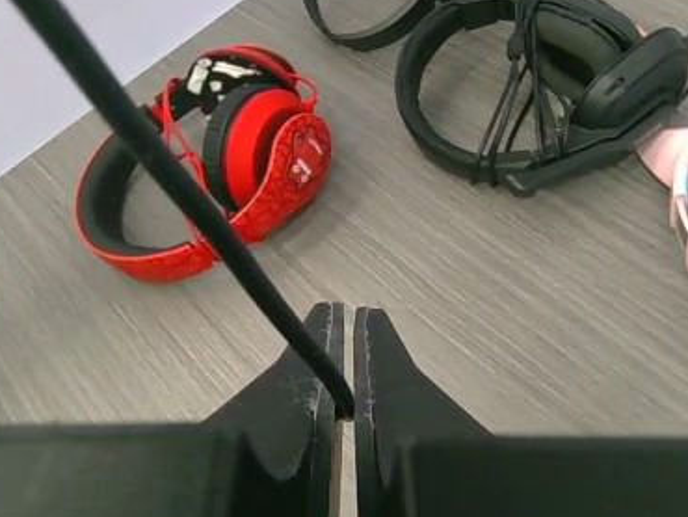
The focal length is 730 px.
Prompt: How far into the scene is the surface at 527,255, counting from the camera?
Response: about 45.5 centimeters

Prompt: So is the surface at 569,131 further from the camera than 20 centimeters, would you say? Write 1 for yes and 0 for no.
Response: 1

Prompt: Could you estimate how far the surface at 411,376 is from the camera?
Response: about 10.5 centimeters

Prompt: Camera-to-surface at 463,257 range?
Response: about 46.6 centimeters

